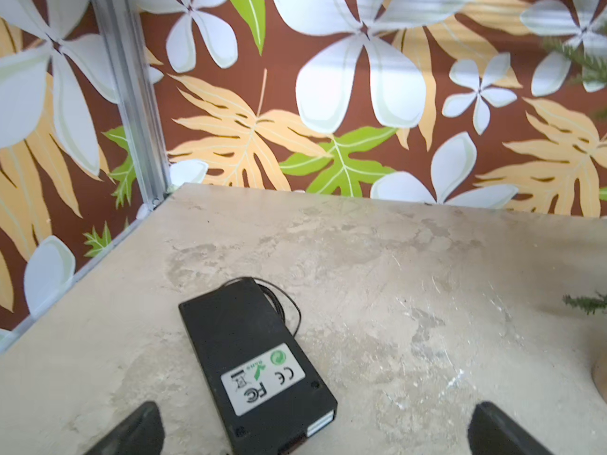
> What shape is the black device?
A flat rectangular box
> In the actual world, the label near column 263, row 380 is how far from the surface at column 96, row 181? (Unit: mm) Roughly is fine. Tell me briefly.
364 mm
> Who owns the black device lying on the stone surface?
I can't tell from the photo who owns the black device.
> How distant is the surface at column 210, row 132 from the surface at column 92, row 312? (Unit: mm) Roughly is fine. Tell me briefly.
Roughly 304 mm in a straight line.
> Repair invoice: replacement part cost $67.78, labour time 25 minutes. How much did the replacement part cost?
The replacement part cost $67.78.
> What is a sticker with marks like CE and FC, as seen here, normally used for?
It normally shows that a product is declared to meet certain regulatory standards.
